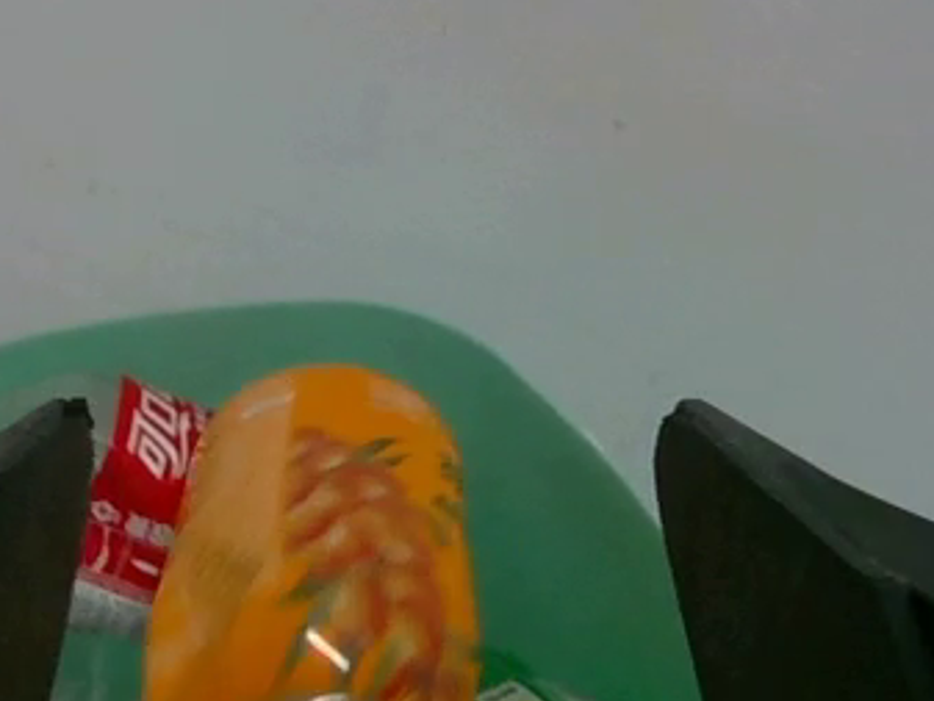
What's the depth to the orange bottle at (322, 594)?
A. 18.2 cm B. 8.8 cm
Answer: A
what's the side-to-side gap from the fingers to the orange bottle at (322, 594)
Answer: Left by 0.9 cm
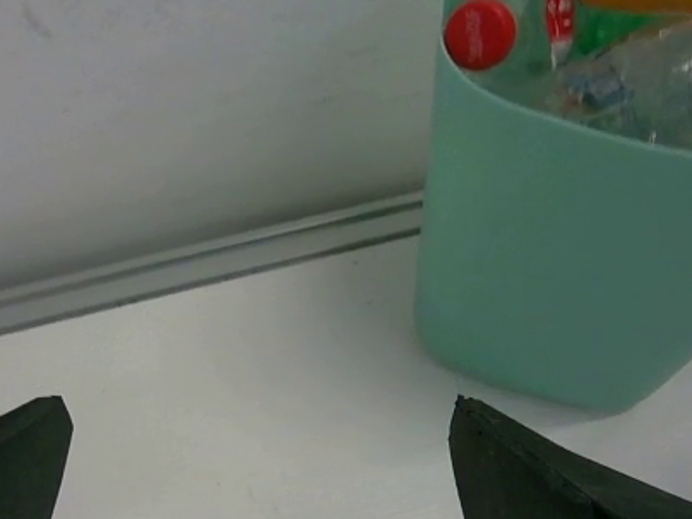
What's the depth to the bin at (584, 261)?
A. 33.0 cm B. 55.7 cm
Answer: A
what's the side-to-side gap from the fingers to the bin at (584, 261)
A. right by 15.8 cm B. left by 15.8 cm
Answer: A
